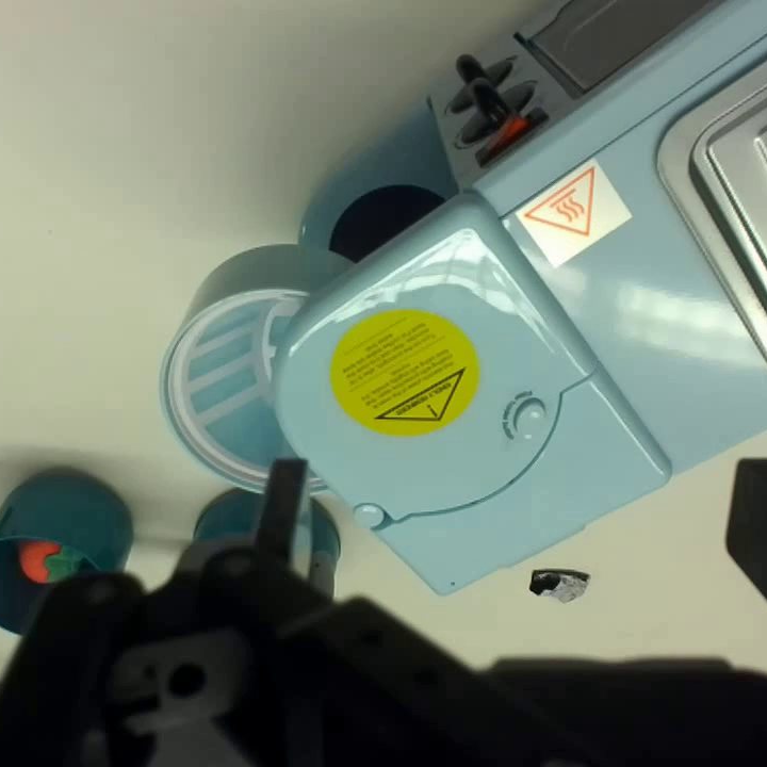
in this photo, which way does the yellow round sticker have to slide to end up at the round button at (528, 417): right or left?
Right
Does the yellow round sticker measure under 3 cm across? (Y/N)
N
